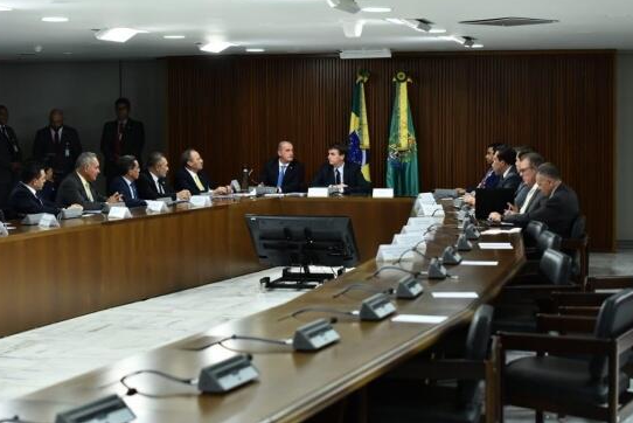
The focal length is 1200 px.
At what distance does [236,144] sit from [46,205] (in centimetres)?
540

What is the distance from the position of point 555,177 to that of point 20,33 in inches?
226

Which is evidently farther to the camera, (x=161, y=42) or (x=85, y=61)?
(x=85, y=61)

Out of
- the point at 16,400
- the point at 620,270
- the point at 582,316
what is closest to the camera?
the point at 16,400

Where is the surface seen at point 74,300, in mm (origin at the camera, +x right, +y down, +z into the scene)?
(-1823, 672, 9007)

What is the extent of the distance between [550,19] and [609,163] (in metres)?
4.23

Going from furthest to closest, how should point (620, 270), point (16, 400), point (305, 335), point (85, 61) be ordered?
point (85, 61) → point (620, 270) → point (305, 335) → point (16, 400)

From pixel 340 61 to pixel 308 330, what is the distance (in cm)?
1133

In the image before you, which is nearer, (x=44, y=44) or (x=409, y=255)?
(x=409, y=255)

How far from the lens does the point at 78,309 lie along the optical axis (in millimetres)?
9085

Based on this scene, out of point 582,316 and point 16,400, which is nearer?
point 16,400

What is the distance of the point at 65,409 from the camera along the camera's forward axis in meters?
3.18

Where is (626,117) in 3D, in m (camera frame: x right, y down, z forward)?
(3.90, -1.18, 15.03)

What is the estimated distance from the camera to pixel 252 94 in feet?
50.3

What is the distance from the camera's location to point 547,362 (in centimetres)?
510

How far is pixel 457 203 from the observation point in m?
11.3

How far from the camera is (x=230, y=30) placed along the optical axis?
1172cm

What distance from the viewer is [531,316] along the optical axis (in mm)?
6560

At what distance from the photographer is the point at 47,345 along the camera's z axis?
26.2 ft

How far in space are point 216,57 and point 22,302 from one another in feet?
24.7

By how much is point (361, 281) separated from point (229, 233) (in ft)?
18.9

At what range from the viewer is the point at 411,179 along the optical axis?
14.8 meters

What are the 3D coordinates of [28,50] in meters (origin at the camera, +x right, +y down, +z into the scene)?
(-3.48, -1.94, 14.45)
